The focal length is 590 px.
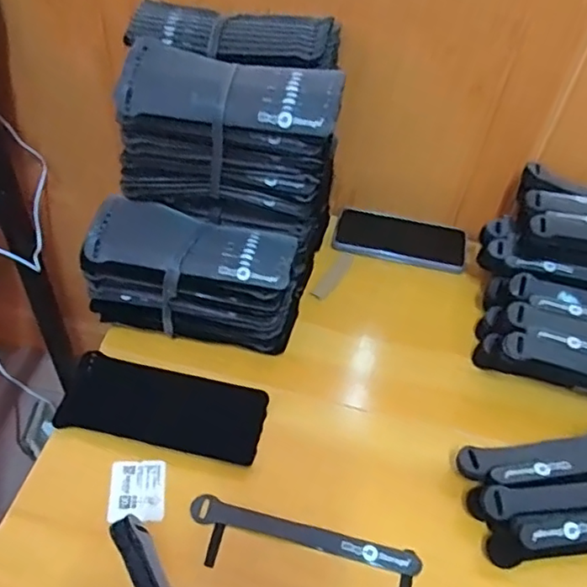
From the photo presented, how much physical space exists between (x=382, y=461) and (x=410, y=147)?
0.380m

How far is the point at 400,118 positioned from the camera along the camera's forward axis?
72.7cm

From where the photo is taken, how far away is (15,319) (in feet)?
3.823

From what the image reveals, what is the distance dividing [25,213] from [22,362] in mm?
486

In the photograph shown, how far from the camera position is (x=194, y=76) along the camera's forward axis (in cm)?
55.7

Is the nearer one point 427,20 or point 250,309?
point 250,309

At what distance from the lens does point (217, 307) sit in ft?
1.912

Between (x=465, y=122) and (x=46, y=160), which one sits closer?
(x=465, y=122)

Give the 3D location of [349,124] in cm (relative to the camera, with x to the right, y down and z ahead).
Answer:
(6.5, -20.3, 74.9)

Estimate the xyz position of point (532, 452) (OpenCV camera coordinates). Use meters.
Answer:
(0.211, 0.142, 0.532)

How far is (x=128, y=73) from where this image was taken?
55.8cm

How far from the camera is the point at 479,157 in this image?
72.2 cm

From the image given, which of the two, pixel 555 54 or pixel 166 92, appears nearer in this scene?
pixel 166 92

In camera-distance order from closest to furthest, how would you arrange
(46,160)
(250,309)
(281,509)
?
1. (281,509)
2. (250,309)
3. (46,160)

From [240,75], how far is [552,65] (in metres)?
0.320

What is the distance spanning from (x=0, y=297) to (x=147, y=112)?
748 mm

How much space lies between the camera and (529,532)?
1.576 ft

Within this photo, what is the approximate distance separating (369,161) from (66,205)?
1.650 ft

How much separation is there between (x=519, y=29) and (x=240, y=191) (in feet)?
1.043

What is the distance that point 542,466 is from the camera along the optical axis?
0.520 m

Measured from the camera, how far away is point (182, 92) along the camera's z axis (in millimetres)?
553

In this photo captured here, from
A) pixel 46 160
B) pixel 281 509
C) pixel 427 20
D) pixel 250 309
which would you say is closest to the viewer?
pixel 281 509

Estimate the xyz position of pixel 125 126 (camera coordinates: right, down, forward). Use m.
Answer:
(-0.167, -0.164, 0.586)
